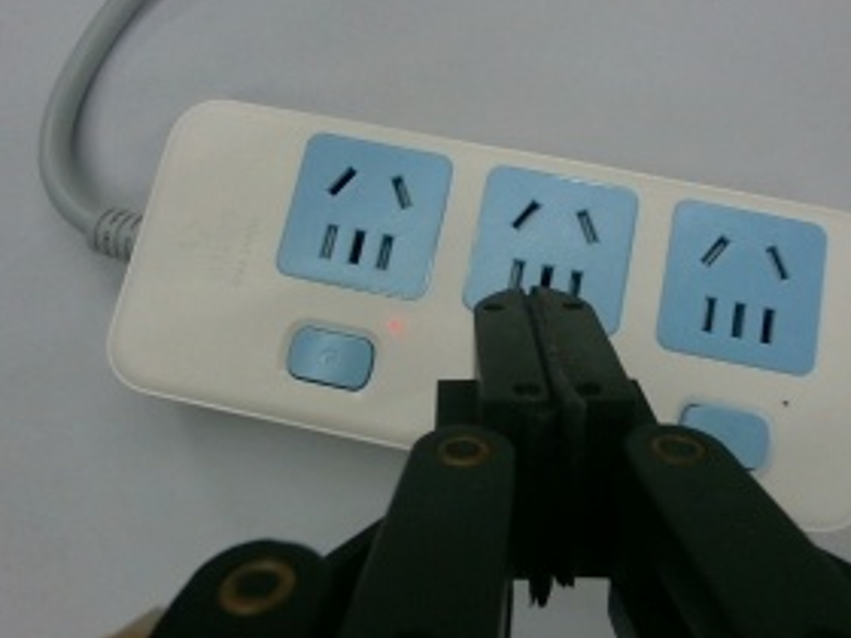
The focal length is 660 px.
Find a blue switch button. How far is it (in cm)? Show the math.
Location: (329, 356)
Edge pixels: (289, 347), (372, 368)
Apparent size = √((372 − 289)² + (368 − 347)²) = 86 px
Physical size ≈ 1.9 cm
Distance from the camera = focal length × physical size ÷ apparent size = 660 × 1.9 ÷ 86 = 14.6 cm
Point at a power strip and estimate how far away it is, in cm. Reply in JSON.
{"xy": [332, 232], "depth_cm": 14.8}
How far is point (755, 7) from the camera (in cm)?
19.1
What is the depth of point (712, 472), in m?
0.068
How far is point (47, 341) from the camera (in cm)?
17.3
